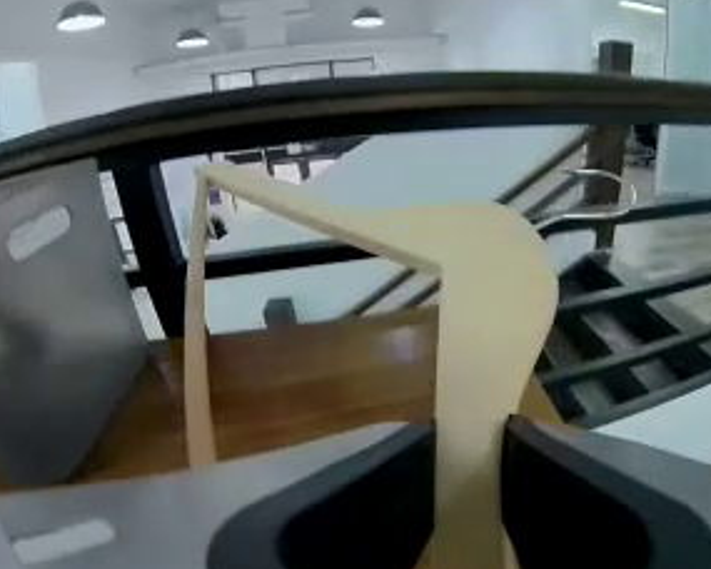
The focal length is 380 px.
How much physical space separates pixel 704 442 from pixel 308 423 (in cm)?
111.4

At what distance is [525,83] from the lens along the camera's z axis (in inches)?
16.49

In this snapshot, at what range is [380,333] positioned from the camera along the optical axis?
1.525 feet

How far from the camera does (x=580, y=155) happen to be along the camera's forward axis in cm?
187.9

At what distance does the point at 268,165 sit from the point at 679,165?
7.508m

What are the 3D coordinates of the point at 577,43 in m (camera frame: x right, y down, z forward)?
(1.727, -2.009, 2.361)

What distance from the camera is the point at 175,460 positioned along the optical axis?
343 millimetres

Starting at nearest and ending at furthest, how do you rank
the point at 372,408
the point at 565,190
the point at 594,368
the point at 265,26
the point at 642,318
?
the point at 372,408 → the point at 594,368 → the point at 642,318 → the point at 565,190 → the point at 265,26

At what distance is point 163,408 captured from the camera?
405mm

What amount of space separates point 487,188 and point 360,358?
1.789m

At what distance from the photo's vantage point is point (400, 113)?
45.5 centimetres

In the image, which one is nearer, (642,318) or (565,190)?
(642,318)

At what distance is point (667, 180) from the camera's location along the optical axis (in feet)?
9.169

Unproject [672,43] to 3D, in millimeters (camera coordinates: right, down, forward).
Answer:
(2819, -2266, 2249)

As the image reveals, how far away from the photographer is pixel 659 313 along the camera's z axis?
4.653 feet

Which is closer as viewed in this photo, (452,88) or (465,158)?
(452,88)

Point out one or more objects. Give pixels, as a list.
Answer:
- wooden hanger (475, 278)

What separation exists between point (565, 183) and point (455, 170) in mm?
688
